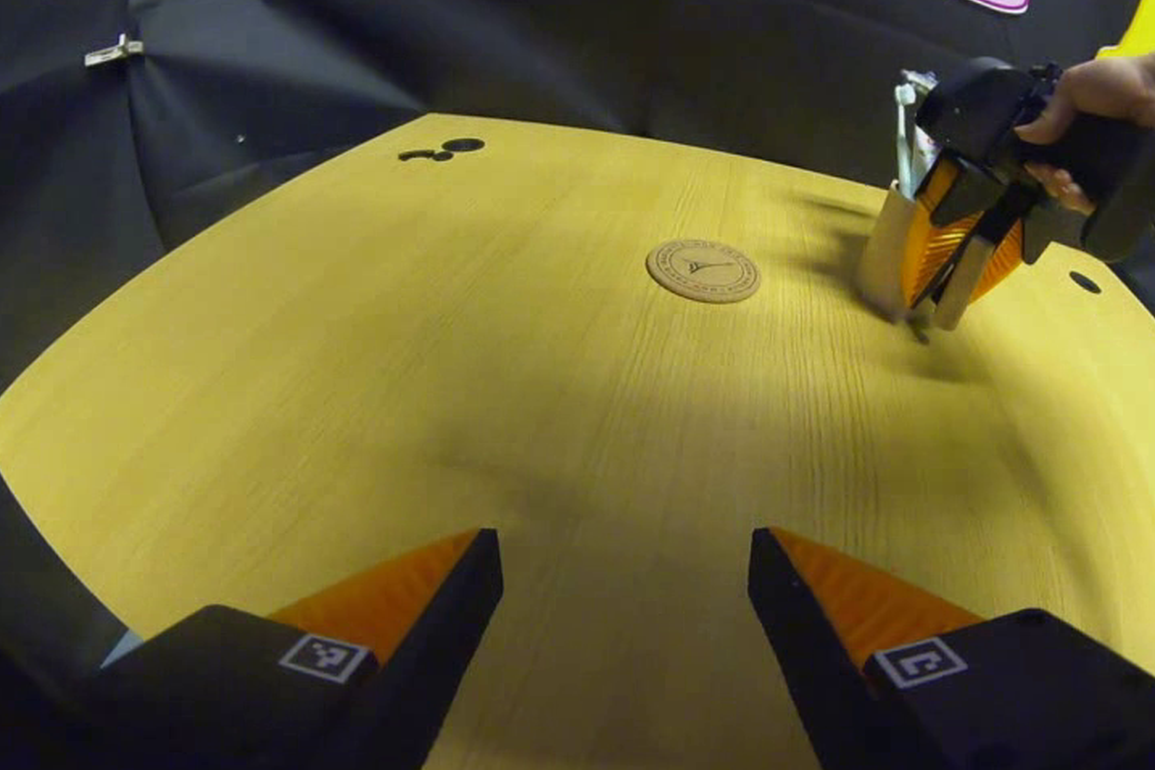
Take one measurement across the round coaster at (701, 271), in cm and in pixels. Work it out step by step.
True span ≈ 8.8 cm
Opposite edges: (649, 271), (757, 271)
Span in the image = 757 - 649 = 108 px
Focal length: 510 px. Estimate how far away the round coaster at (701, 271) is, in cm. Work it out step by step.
Depth = focal length * true span / span in the image = 510 * 8.8 / 108 = 41.6 cm
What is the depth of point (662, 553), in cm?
19.7
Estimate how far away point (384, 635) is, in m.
0.078
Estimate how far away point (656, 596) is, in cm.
17.8
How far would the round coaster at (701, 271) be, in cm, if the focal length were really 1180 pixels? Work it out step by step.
Depth = focal length * true span / span in the image = 1180 * 8.8 / 108 = 96.1 cm
